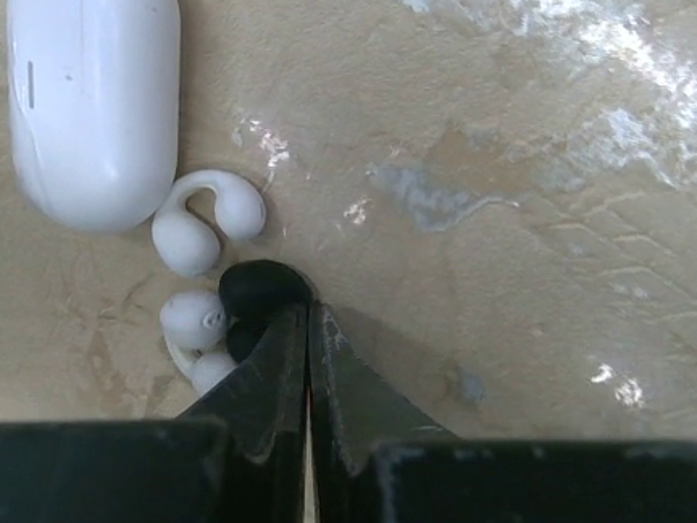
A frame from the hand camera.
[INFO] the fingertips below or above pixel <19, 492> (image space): above
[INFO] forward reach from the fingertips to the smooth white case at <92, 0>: 4 centimeters
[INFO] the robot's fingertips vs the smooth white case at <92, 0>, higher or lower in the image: lower
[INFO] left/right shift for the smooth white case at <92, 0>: left by 4 centimeters
